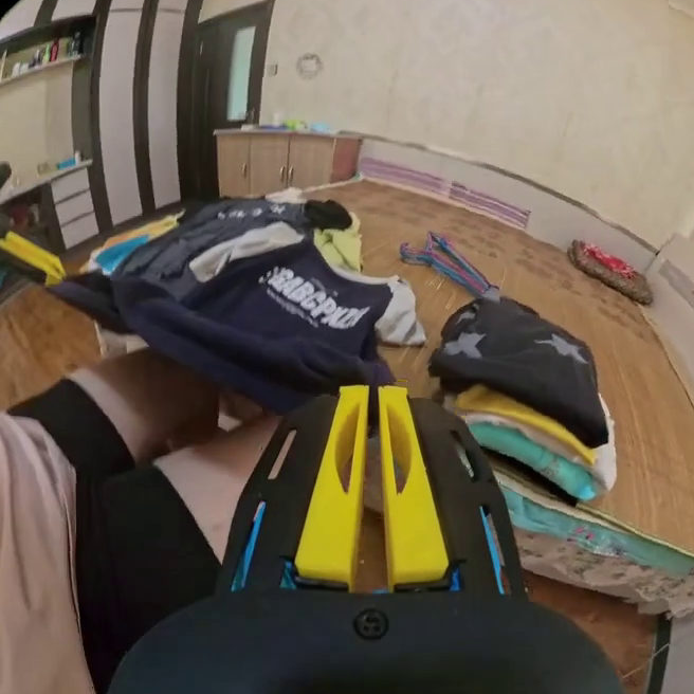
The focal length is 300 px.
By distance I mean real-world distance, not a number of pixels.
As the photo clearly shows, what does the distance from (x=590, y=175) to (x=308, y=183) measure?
191.8 cm

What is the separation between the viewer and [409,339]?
58.5 cm

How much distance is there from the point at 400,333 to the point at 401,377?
0.10m

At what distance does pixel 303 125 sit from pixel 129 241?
185.9 cm

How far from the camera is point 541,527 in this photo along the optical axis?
1.232 feet

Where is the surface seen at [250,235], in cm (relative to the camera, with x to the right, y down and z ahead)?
(-21.2, -24.8, 62.0)

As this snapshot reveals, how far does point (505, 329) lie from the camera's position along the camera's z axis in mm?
409

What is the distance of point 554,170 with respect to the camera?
1.50 meters

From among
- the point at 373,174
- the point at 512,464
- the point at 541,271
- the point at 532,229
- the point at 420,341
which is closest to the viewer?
the point at 512,464

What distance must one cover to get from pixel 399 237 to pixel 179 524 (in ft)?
3.69

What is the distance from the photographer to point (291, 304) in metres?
0.60

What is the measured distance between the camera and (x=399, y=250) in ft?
2.96

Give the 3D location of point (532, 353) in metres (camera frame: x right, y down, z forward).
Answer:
(0.249, 0.003, 0.352)

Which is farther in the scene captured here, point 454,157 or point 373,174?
point 373,174

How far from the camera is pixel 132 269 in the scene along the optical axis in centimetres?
65.8

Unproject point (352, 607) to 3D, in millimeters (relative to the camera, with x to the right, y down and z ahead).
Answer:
(0, 47, 40)

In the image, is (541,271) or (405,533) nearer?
(405,533)

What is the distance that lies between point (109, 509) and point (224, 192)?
2697 mm

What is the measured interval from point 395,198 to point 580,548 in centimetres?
187.3

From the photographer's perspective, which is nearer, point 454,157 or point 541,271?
point 541,271

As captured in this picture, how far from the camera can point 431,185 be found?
193.2 centimetres

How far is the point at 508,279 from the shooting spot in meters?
0.99

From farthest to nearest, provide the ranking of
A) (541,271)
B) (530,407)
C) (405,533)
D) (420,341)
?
1. (541,271)
2. (420,341)
3. (530,407)
4. (405,533)
